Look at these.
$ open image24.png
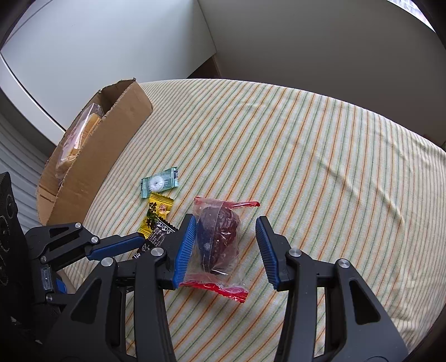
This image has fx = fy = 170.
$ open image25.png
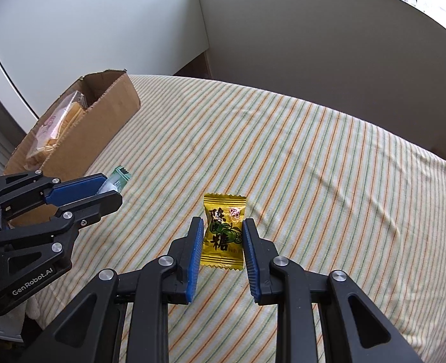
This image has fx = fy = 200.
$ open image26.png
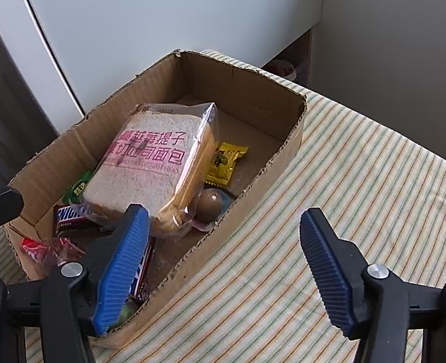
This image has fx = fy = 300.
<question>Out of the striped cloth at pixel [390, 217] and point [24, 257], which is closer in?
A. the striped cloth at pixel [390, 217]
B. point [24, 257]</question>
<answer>B</answer>
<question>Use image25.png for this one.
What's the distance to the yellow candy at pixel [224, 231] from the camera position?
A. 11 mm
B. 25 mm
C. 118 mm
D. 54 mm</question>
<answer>C</answer>
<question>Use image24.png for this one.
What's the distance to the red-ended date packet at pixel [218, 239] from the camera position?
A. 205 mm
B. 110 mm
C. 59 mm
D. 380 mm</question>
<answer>B</answer>
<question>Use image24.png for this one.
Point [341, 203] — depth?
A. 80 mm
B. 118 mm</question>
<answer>B</answer>
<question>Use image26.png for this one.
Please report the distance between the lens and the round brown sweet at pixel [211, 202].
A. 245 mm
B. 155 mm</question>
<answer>A</answer>
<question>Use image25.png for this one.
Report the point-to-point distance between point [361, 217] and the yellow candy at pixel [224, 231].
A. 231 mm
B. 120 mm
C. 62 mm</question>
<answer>B</answer>
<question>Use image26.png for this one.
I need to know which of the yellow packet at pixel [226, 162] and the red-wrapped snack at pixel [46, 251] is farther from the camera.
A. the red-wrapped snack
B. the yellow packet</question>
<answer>B</answer>
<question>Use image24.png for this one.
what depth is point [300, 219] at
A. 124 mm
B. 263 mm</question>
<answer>A</answer>
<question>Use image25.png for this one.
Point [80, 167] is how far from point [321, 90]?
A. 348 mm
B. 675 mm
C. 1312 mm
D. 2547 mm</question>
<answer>B</answer>
